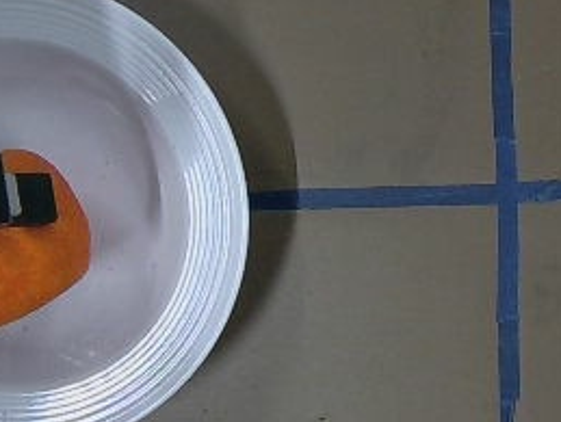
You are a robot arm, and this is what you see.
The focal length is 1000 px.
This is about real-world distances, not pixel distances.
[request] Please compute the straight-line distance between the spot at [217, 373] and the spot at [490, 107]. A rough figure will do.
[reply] ~19 cm
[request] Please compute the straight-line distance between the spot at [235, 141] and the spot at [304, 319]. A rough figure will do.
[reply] ~10 cm
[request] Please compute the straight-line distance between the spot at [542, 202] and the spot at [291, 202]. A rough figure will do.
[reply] ~12 cm
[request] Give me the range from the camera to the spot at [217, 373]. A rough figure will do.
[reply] ~51 cm
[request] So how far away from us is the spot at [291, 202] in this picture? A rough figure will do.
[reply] ~49 cm
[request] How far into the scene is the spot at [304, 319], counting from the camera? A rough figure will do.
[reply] ~50 cm
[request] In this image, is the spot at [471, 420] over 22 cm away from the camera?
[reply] Yes
